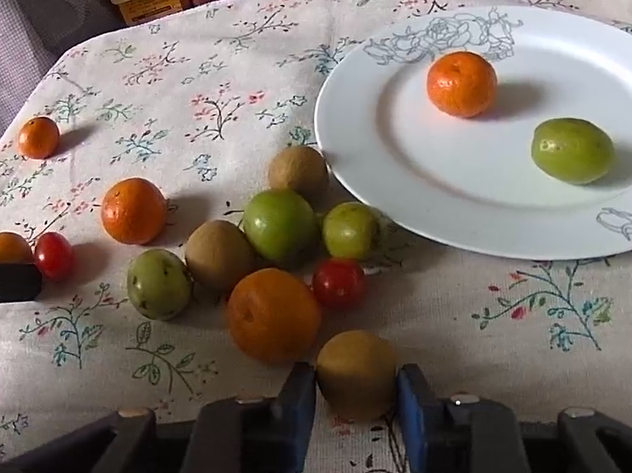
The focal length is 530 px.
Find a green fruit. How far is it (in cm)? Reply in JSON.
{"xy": [571, 149], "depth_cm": 19.9}
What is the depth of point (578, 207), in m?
0.201
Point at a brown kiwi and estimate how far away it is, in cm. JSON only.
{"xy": [356, 373], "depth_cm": 13.8}
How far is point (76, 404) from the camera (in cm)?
18.6
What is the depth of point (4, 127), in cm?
53.1
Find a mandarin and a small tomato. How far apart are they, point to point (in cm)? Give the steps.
Mandarin: at (462, 83), depth ~ 23.6 cm
Small tomato: at (339, 283), depth ~ 18.4 cm
Offset across the image ~ 10.6 cm
Depth offset = 23.6 - 18.4 = 5.2 cm
Straight-line distance = sqrt(offset across the image**2 + depth offset**2) = sqrt(10.6**2 + 5.2**2) = 11.8 cm
